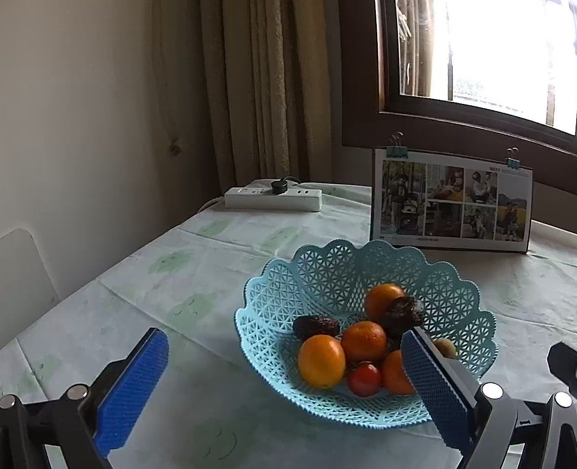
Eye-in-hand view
Pick the nearer of the spot at pixel (312, 81) and the light blue lattice basket at (276, 299).
Answer: The light blue lattice basket at (276, 299)
Quick one: the photo calendar at (451, 202) or the white power strip at (274, 198), which is farther out from the camera?
Answer: The white power strip
Depth estimate for the spot at pixel (248, 51), please.
Answer: 70.8 centimetres
The spot at pixel (246, 72) — depth?
Answer: 74.1 centimetres
Depth to the spot at pixel (199, 69), please.
Answer: 76.1 centimetres
What distance separates the spot at pixel (227, 134) from the camera?
Answer: 84.1 centimetres
Depth reading at the spot at pixel (308, 443)?
Answer: 16.8 centimetres
Find the depth of the spot at pixel (496, 145).
Answer: 63.9 centimetres
